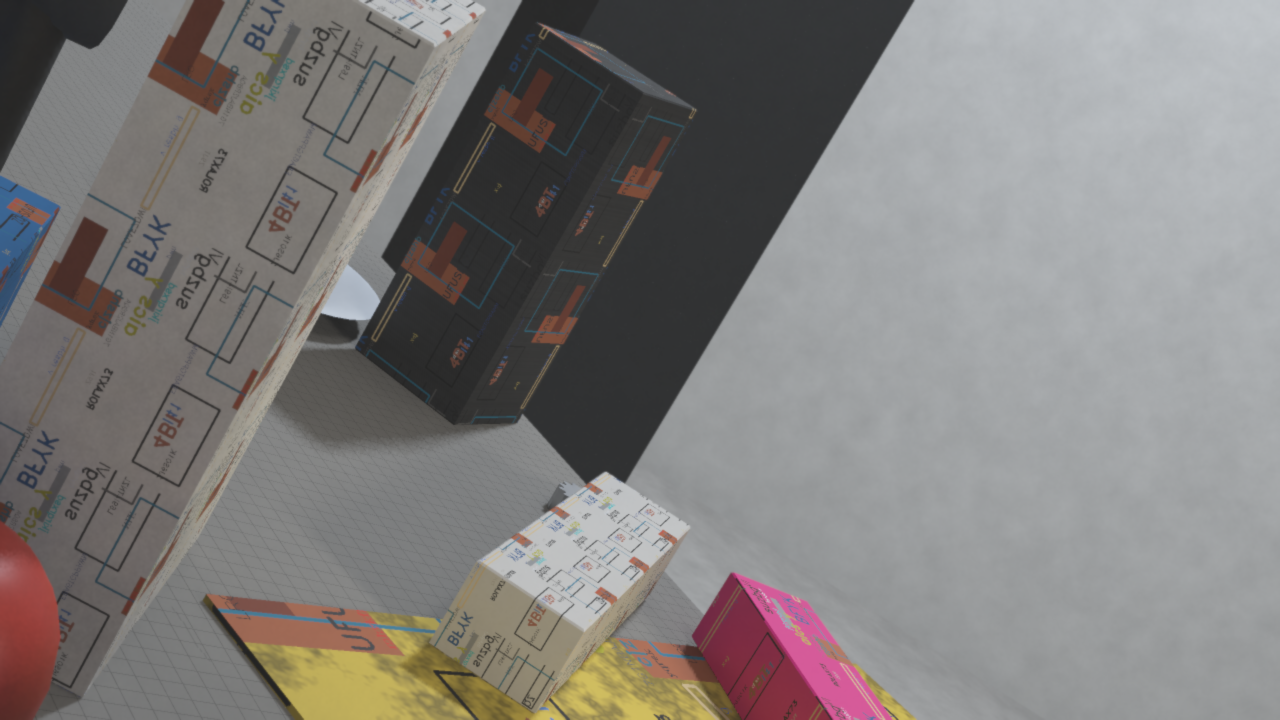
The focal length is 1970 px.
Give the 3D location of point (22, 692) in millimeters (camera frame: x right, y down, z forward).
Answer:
(-152, 82, 486)

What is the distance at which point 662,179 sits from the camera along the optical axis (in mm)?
2199

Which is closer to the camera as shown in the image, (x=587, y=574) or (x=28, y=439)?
(x=28, y=439)

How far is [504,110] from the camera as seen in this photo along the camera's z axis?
39.38 inches

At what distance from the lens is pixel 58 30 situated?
2.567 feet

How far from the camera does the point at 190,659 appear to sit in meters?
0.647

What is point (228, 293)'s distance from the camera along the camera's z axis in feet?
1.831

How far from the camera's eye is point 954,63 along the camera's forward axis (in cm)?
326.8

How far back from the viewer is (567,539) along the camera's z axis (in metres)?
0.813

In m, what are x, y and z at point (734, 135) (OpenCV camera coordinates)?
(0.107, -0.253, 2.220)

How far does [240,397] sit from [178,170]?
0.067 metres

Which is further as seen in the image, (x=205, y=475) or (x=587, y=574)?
(x=587, y=574)

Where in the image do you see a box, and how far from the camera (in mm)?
(524,228), 994 mm

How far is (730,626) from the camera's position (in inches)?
34.73

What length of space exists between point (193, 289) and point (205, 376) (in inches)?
1.01

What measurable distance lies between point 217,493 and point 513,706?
0.138 m

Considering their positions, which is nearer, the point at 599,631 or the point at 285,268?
the point at 285,268

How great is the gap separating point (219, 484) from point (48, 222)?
13.7 centimetres
